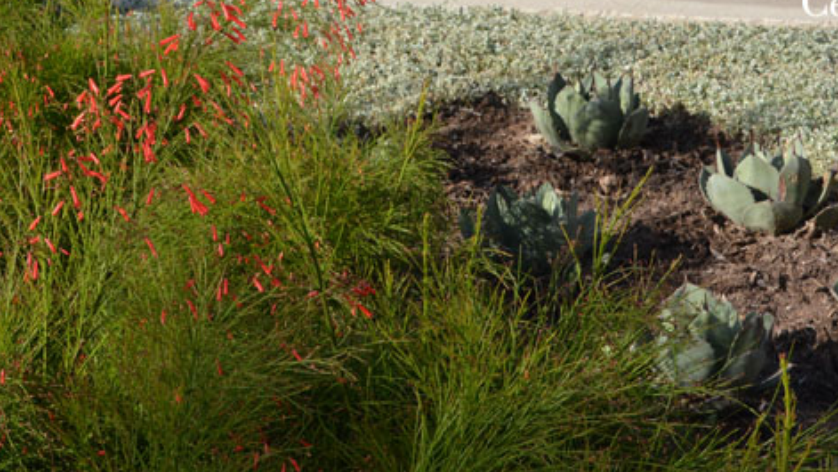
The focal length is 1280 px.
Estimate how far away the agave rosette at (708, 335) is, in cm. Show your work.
Edges: (656, 335), (772, 335)
Actual size ≈ 26.5 cm
Apparent size = 772 - 656 = 116 px
Distance = focal length × actual size / apparent size = 1280 × 26.5 / 116 = 292.4 cm
